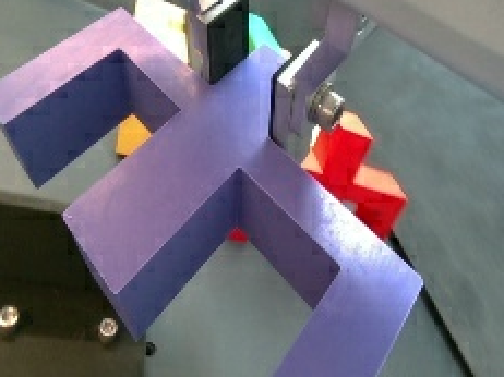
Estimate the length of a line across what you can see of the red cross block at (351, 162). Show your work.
Real size ~ 9.8 cm
Endpoints: (320, 133), (402, 208)
Size in pixels = sqrt((402 - 320)**2 + (208 - 133)**2) = 111 px
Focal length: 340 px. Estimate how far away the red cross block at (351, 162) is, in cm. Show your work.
Distance from the camera = focal length * real size / size in pixels = 340 * 9.8 / 111 = 30.0 cm
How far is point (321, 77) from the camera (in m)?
0.11
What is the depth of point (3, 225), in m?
0.18
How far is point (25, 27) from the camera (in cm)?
40.0
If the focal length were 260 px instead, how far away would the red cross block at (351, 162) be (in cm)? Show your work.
Distance from the camera = focal length * real size / size in pixels = 260 * 9.8 / 111 = 23.0 cm
